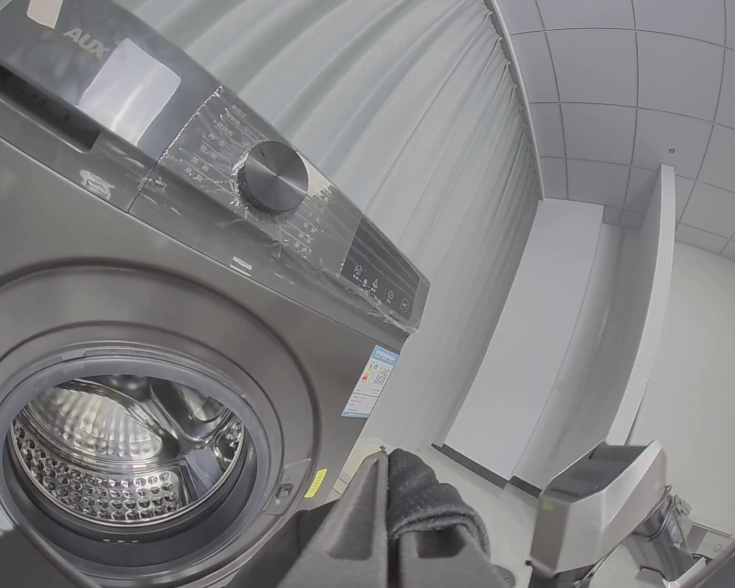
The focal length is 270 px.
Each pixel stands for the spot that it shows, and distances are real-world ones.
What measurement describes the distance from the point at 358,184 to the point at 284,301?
77.3 cm

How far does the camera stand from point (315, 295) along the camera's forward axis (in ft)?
0.907

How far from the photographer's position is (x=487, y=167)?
1563 millimetres

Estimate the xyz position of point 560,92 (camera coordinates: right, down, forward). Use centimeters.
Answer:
(144.7, -159.7, 150.5)

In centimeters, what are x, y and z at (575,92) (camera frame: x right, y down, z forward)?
(152.1, -156.4, 142.1)

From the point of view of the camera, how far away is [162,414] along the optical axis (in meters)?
0.440

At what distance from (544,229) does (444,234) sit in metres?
1.897

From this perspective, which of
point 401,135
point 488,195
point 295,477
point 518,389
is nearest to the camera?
point 295,477

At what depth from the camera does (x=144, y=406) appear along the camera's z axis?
1.353 ft

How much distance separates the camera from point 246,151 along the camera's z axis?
0.196m

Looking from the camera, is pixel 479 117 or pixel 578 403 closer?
pixel 479 117

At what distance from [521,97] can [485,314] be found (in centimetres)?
186.2

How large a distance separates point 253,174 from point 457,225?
1412mm

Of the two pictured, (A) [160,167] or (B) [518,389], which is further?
(B) [518,389]

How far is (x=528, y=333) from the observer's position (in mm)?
2194

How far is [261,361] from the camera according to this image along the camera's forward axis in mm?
264

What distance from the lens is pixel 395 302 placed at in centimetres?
36.2

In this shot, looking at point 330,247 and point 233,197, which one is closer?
point 233,197

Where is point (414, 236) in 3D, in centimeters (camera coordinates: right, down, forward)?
(20.7, -25.8, 119.5)

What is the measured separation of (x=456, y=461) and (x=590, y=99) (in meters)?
3.211

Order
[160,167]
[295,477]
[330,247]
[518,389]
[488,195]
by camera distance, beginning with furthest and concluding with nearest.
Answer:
[518,389], [488,195], [295,477], [330,247], [160,167]

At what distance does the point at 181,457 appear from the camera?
0.475 m

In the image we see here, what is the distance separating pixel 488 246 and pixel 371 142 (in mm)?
1263
